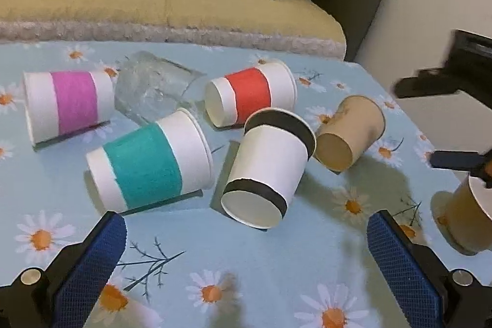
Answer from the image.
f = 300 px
If the teal-banded cup at [161, 161] were exchanged with the tan mug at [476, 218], would the teal-banded cup at [161, 161] have to travel rightward in the camera's view? yes
If the camera's view of one object were obstructed by the other after lining them up, which would be doing the obstructing, the teal-banded cup at [161, 161] or the brown cup at [357, 124]? the teal-banded cup
Is the tan mug's center x pixel coordinate greater than the teal-banded cup at [161, 161]'s? yes
Reading the picture as a north-up map, is the tan mug further north than the teal-banded cup at [161, 161]? no
